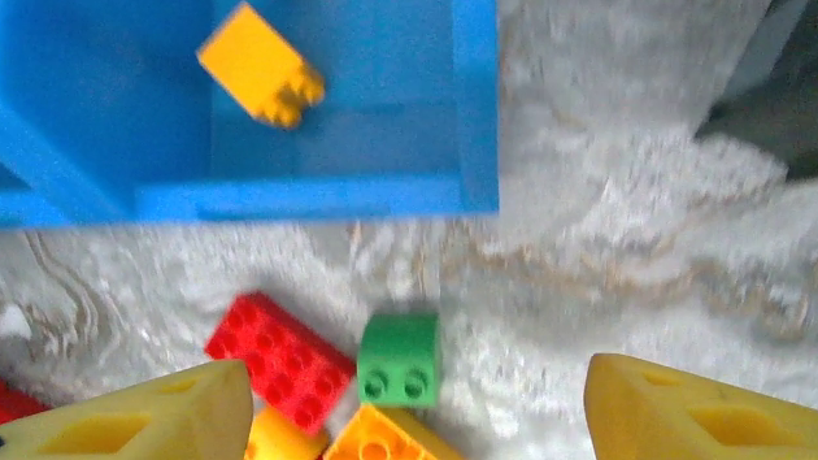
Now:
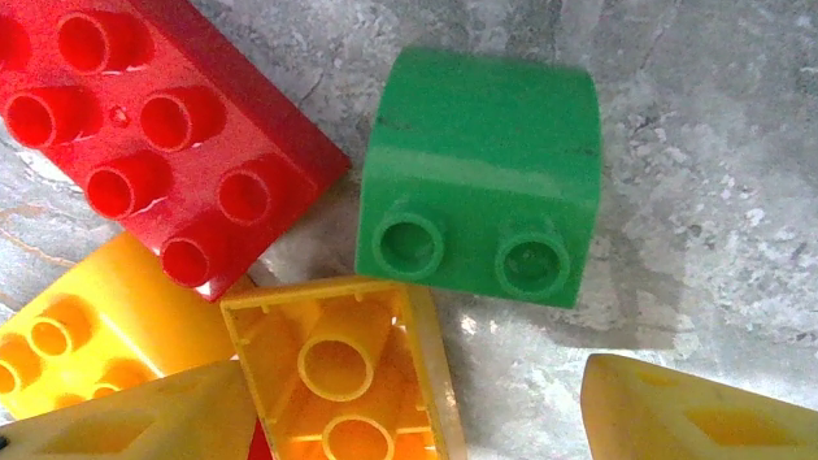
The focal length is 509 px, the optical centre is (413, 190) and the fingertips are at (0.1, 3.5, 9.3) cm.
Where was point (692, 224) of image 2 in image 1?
[497, 369]
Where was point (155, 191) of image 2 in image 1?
[290, 392]
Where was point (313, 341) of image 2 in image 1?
[362, 445]
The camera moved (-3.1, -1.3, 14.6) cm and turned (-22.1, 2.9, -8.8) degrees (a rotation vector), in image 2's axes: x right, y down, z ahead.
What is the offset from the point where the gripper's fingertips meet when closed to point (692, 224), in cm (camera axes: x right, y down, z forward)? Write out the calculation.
Match in image 1: (497, 369)
Lens distortion: small
With the camera's turn undone = (497, 369) rotated by (22.1, -2.9, 8.8) degrees = (454, 174)
Parallax in x = 454 - 692 = -238 px
Pixels from centre = 454 - 413 = 41 px
Depth = (focal length * move right - pixels from centre * move ahead) / parallax = (509 * (-3.1) - 41 * 14.6) / (-238) = (-1577.9 - 598.6) / (-238) = -2176.5 / (-238) = 9.1 cm
Right of the camera = (x - centre x) * depth / focal length = (692 - 413) * 9.1 / 509 = 5.0 cm
Down from the camera = (y - centre y) * depth / focal length = (224 - 190) * 9.1 / 509 = 0.6 cm
Offset = (right, down, depth) - fingertips = (5.0, 0.6, 9.1) - (0.1, 3.5, 9.3) = (4.9, -2.9, -0.2) cm
Is that point where the fingertips would close? no
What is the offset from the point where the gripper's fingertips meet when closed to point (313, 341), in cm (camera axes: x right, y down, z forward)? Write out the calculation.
Match in image 1: (362, 445)
Lens distortion: small
With the camera's turn undone = (362, 445) rotated by (22.1, -2.9, 8.8) degrees = (321, 220)
Parallax in y = 220 - 341 = -121 px
Pixels from centre = 220 - 190 = 30 px
Depth = (focal length * move down - pixels from centre * move ahead) / parallax = (509 * (-1.3) - 30 * 14.6) / (-121) = (-661.7 - 438) / (-121) = -1099.7 / (-121) = 9.1 cm
Right of the camera = (x - centre x) * depth / focal length = (313 - 413) * 9.1 / 509 = -1.8 cm
Down from the camera = (y - centre y) * depth / focal length = (341 - 190) * 9.1 / 509 = 2.7 cm
Offset = (right, down, depth) - fingertips = (-1.8, 2.7, 9.1) - (0.1, 3.5, 9.3) = (-1.9, -0.8, -0.2) cm
Is that point where the fingertips would close? yes
